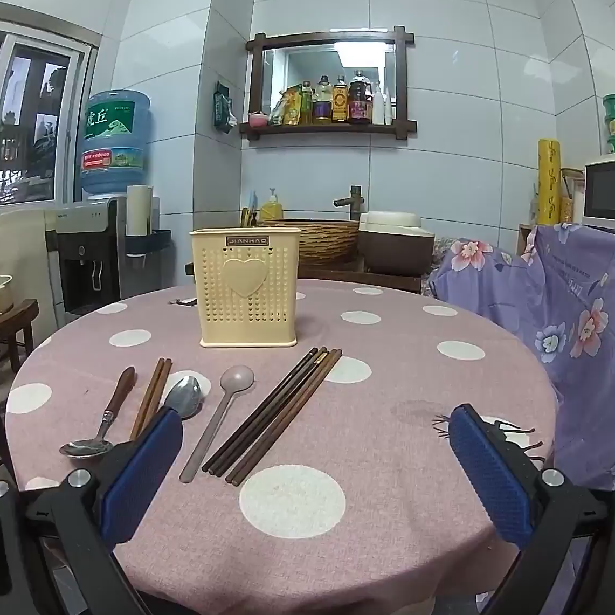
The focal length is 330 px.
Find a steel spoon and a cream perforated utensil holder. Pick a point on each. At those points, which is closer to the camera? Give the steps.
Steel spoon: at (237, 378), depth ≈ 33.2 cm
Cream perforated utensil holder: at (246, 270), depth ≈ 40.6 cm
Comparison: 33.2 < 40.6
Closer to the camera: steel spoon
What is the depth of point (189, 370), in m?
0.37
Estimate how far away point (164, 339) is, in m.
0.46
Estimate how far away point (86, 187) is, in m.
0.92
